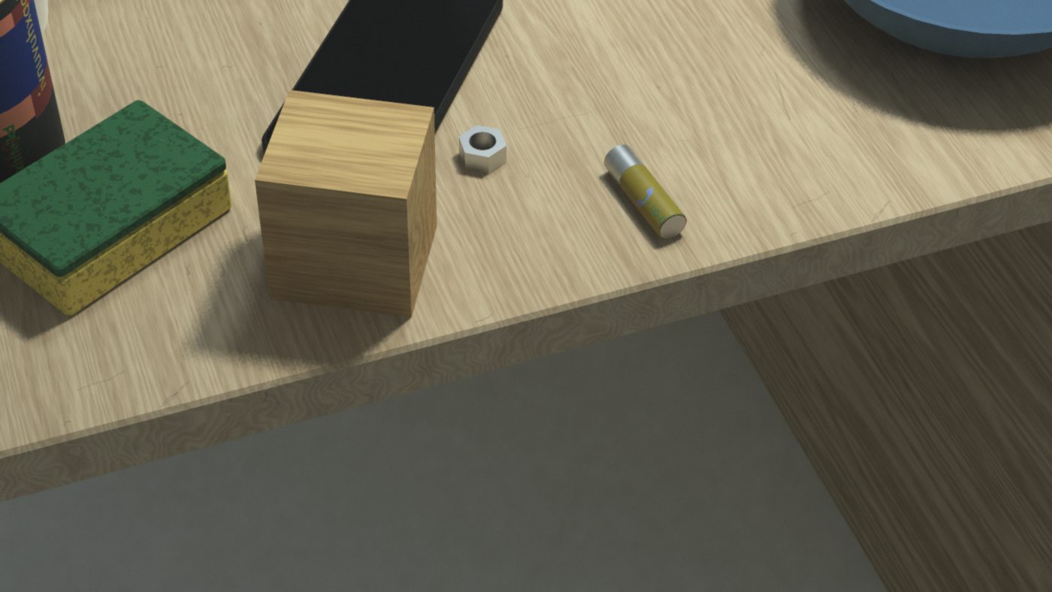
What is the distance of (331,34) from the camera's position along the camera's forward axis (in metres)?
0.880

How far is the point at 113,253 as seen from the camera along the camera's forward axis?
76.1cm

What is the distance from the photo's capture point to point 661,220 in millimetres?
791

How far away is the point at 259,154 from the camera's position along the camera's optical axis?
0.833 metres

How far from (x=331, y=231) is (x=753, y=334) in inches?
41.72

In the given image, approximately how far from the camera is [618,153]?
0.817m

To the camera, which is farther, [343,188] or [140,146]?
[140,146]

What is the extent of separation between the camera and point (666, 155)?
83.7 cm

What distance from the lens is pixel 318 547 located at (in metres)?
1.620

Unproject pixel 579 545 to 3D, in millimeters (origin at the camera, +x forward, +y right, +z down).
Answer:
(1626, 48, 221)

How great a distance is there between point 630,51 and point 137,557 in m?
0.891

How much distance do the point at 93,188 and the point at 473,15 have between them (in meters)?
0.217

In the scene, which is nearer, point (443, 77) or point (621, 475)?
point (443, 77)

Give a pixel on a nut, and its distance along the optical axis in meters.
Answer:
[482, 141], 0.835 meters

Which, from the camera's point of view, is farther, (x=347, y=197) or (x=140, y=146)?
(x=140, y=146)

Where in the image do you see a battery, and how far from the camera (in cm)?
(645, 191), 80.1 cm

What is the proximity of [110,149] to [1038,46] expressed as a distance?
1.383ft

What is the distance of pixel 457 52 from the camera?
2.861ft

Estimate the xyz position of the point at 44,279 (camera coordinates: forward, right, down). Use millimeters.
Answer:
(756, -198, -7)
